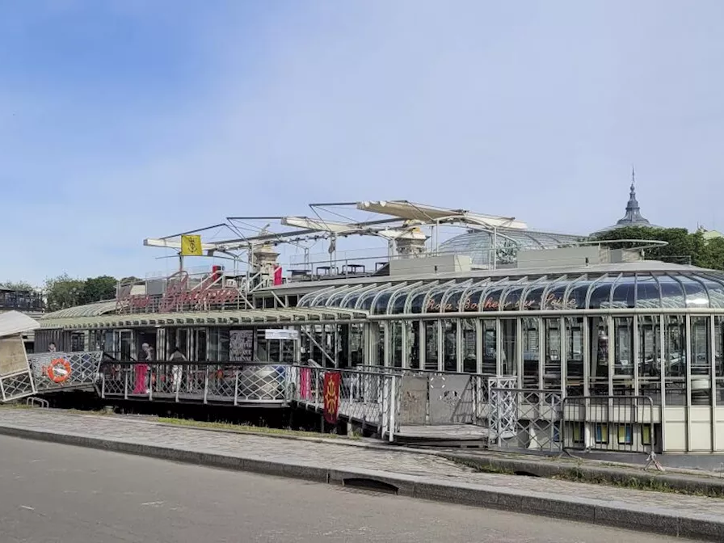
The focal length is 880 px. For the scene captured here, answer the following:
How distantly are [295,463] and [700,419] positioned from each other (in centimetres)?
1242

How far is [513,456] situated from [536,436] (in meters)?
4.14

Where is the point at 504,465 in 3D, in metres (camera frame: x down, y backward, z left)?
(2.69, -12.20, -1.98)

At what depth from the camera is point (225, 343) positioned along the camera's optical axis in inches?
1252

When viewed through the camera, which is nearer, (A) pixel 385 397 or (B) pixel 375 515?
(B) pixel 375 515

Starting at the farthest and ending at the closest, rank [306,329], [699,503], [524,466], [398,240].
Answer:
[398,240], [306,329], [524,466], [699,503]

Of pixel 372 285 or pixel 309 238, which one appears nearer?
pixel 372 285

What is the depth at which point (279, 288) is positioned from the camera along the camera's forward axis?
36227 millimetres

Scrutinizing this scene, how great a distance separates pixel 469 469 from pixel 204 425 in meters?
8.49

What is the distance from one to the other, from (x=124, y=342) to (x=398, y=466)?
2730 centimetres

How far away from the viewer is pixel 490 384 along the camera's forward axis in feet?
55.8

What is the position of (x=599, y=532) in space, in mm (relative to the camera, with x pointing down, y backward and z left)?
(2558, -8568, -2329)

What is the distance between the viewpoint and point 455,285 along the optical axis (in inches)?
1053

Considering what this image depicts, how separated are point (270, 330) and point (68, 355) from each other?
831cm

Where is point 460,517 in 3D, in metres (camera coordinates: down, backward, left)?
(2.65, -9.43, -1.06)

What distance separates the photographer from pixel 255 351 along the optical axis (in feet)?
102

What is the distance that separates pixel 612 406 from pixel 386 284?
34.8ft

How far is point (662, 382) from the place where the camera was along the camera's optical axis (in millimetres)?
21093

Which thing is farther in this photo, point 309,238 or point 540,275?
point 309,238

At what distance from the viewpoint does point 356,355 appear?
27.9m

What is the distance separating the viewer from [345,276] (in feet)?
126

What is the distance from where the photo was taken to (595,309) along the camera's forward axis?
72.3ft

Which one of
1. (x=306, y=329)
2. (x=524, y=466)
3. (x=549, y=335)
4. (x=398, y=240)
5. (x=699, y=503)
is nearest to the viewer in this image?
(x=699, y=503)
